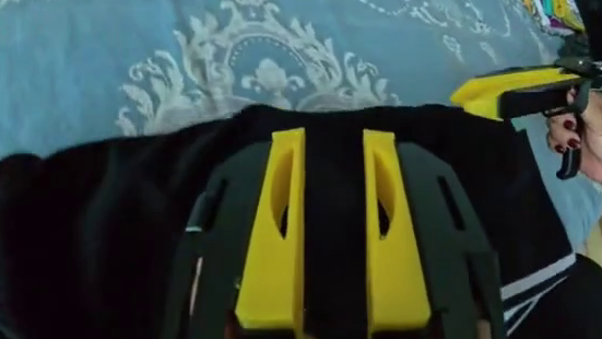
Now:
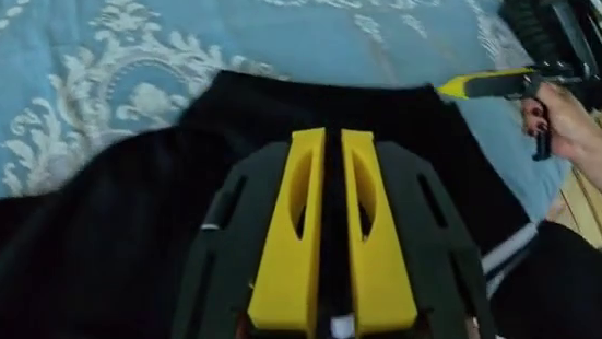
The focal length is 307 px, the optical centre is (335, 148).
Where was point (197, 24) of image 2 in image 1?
[312, 14]
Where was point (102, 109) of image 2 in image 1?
[226, 74]
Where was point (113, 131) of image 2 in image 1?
[236, 97]
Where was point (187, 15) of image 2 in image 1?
[302, 4]
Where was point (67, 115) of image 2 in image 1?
[192, 73]
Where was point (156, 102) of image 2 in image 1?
[277, 78]
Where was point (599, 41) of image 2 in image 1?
out of view
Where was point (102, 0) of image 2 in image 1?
out of view
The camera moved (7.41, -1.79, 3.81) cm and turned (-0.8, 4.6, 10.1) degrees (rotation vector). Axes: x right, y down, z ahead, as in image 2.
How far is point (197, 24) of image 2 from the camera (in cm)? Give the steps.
Match in image 1: (312, 14)
Lens distortion: too large to triangulate
Depth ~ 31.7 cm
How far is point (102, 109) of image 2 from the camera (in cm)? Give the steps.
Match in image 1: (226, 74)
Lens distortion: too large to triangulate
Depth ~ 23.2 cm
